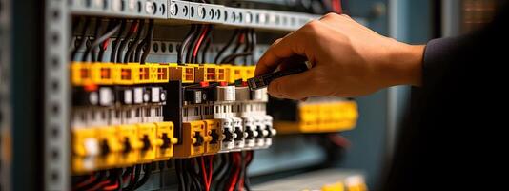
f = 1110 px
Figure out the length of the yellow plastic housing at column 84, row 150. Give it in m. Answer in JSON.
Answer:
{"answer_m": 0.038}
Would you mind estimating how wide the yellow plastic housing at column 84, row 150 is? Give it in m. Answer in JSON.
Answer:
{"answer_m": 0.022}
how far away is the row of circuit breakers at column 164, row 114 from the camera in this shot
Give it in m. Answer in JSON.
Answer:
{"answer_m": 1.071}
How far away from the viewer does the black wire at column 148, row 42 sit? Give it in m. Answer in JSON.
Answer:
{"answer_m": 1.083}
